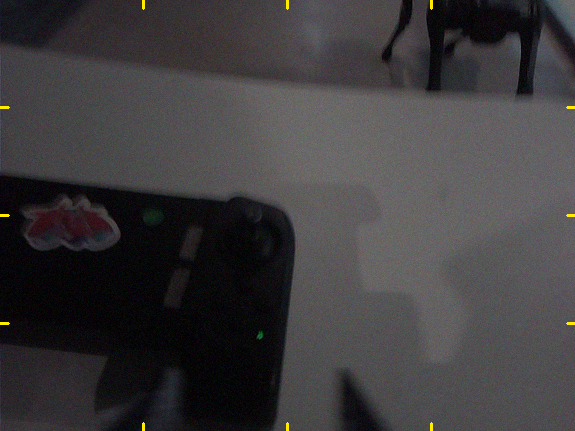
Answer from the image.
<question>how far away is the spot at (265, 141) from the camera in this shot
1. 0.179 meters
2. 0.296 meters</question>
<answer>2</answer>
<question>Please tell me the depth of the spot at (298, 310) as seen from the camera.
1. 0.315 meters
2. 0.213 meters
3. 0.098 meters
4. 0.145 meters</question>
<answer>2</answer>
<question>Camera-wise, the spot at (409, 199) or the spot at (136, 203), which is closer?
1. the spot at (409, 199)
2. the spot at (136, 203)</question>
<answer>2</answer>
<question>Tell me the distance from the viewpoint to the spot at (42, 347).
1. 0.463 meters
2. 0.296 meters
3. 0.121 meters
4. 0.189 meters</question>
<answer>4</answer>
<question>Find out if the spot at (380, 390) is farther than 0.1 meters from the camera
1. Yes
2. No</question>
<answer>1</answer>
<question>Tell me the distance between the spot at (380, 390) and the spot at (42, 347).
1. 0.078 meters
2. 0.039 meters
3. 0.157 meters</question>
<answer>3</answer>
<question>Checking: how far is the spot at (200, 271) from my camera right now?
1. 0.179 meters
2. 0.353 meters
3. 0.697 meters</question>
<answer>1</answer>
